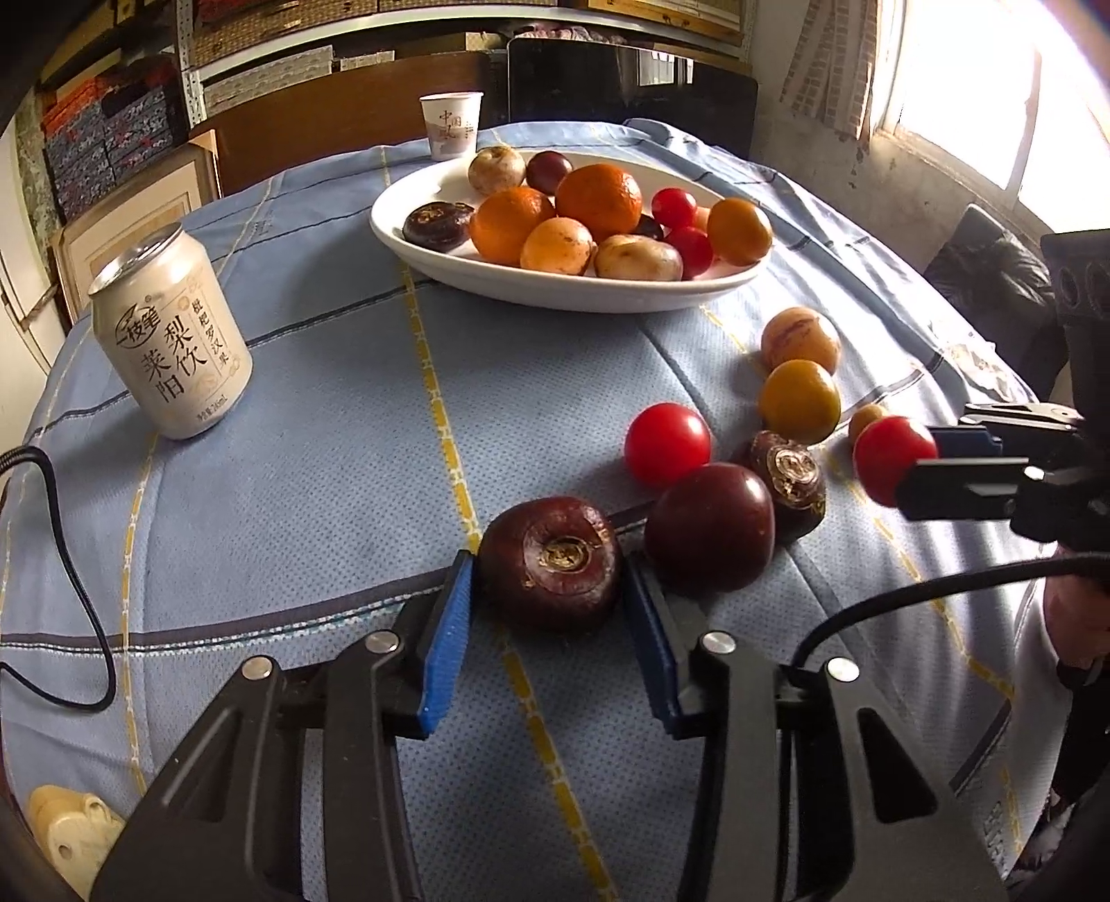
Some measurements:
Sorting items by how far they are from the camera, farthest first, does the wrinkled dark fruit seen at (549, 556) come after the paper cup?
yes

Shove the paper cup toward the red tomato seen at (668, 440): does it go left or right in this picture?
right

In the camera image, the paper cup is present on which side of the red tomato seen at (668, 440): right or left?
left

